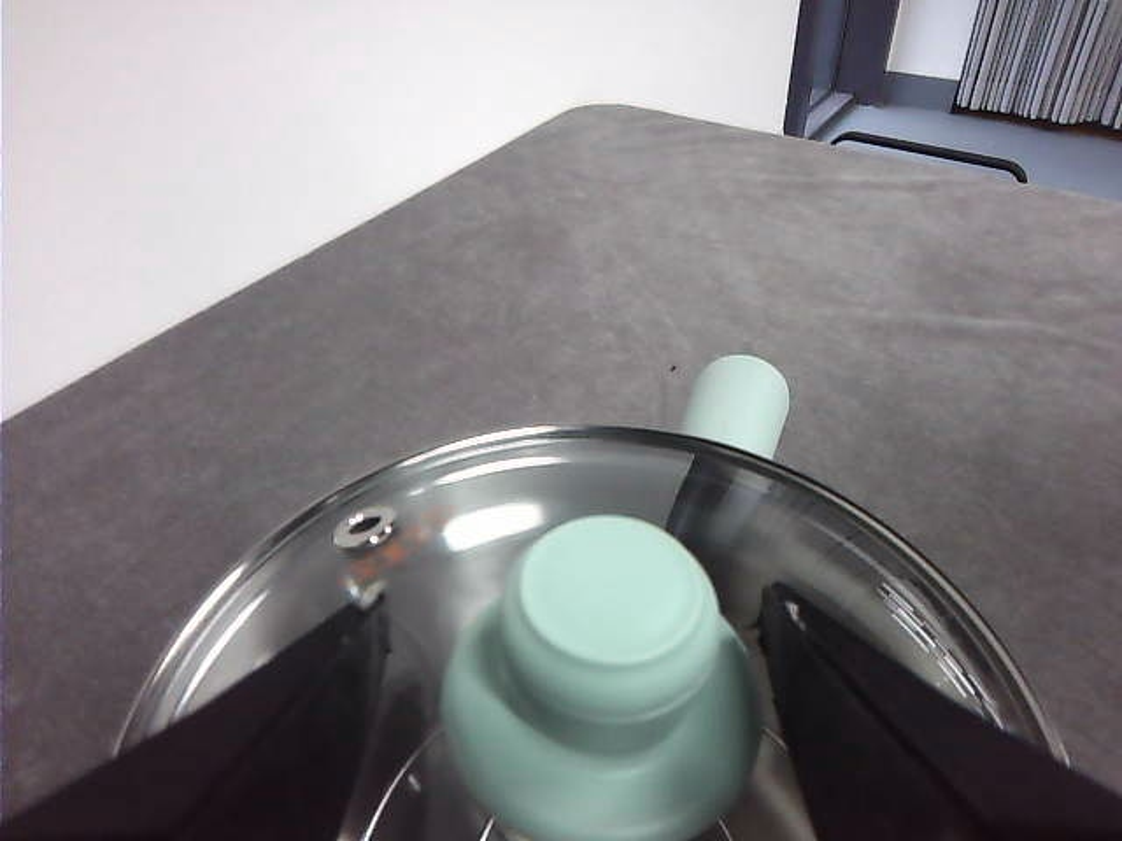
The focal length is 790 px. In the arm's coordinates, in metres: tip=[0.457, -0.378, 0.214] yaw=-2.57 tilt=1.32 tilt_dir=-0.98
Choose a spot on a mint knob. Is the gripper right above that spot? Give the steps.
Mint knob: pixel (605, 673)
Where the gripper would land: (581, 612)
Offset right in the image ~ 0.004 m
Offset up in the image ~ -0.019 m
Image right, in the arm's axes = (cos(yaw), sin(yaw)) = (cos(-2.57), sin(-2.57)) = (-0.841, -0.541)
Image up, in the arm's axes = (-sin(yaw), cos(yaw)) = (0.541, -0.841)
Move = offset right * image right + offset up * image up = 0.004 * (-0.841, -0.541) + (-0.019) * (0.541, -0.841) = (-0.014, 0.014) m
Goal = tip + move = (0.457, -0.378) + (-0.014, 0.014) = (0.443, -0.364) m
Distance to move = sqrt((-0.014)**2 + 0.014**2) = 0.01980 m
Lined up (within 0.02 m)? 0.01980 < 0.02, so yes
